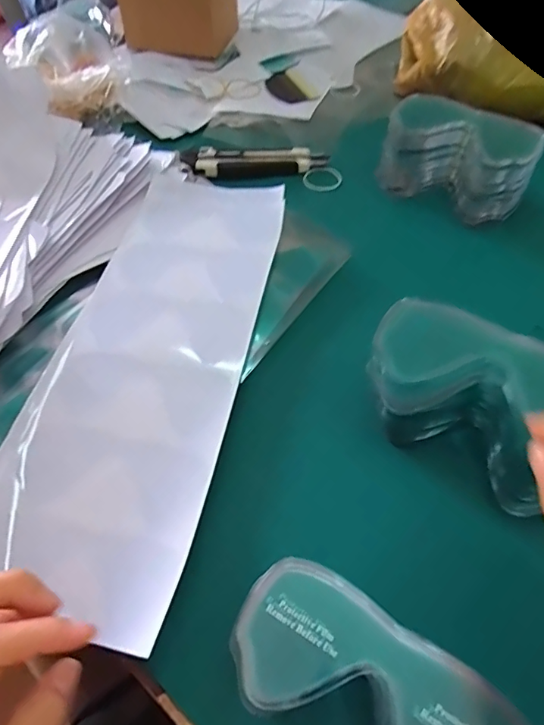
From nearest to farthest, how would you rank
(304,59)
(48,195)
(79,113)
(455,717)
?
(455,717) → (48,195) → (79,113) → (304,59)

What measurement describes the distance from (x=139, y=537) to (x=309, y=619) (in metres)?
0.120

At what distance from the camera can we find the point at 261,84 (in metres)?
0.625

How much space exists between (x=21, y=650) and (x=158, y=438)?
0.152 metres

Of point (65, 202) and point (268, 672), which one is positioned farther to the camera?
point (65, 202)

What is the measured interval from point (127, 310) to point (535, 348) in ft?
1.002

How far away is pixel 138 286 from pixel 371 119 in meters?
0.350

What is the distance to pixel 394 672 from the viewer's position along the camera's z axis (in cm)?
23.4

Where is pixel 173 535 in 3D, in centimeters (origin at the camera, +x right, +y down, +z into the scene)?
(-6.2, 10.8, 30.7)

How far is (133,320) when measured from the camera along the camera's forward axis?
400mm

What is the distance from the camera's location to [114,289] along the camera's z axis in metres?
0.422

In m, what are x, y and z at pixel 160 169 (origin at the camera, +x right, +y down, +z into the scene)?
(-0.120, -0.206, 0.509)

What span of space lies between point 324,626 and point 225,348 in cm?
20.5

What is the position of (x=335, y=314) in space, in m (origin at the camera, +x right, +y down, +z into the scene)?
(0.053, -0.041, 0.407)

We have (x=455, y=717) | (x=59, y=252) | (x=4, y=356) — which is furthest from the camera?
(x=59, y=252)

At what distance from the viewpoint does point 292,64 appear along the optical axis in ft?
2.125

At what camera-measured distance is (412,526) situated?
32.7 centimetres

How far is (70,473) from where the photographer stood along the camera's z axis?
333mm

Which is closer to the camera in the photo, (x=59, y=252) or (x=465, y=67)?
(x=59, y=252)

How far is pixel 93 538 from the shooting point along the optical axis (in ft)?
1.022

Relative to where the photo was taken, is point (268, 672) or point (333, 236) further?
point (333, 236)

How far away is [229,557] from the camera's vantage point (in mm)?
321

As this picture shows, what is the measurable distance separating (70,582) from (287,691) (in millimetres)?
146
